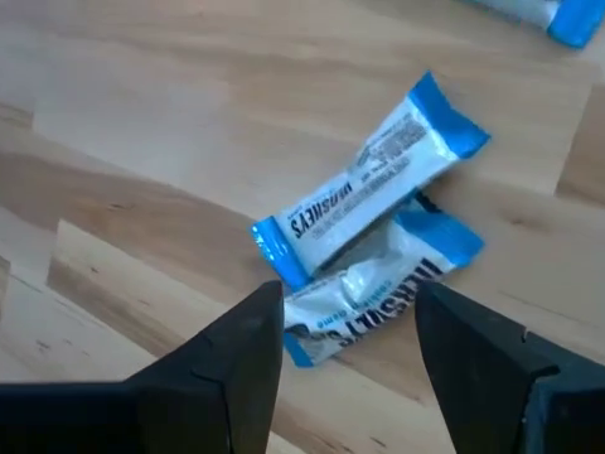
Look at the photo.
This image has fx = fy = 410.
What's the depth to point 98,93?
[A] 24.3 cm
[B] 13.7 cm
[A]
Out of point 601,368 and point 11,332, which one is the farther away?
[A] point 11,332
[B] point 601,368
[A]
Can you tell me whether point 492,284 or point 86,323 is closer to the camera?
[A] point 86,323
[B] point 492,284
[B]
What distance separates point 591,133 from the camera?
[A] 4.4 cm
[B] 13.1 cm
[C] 7.6 cm
[D] 2.6 cm
[B]
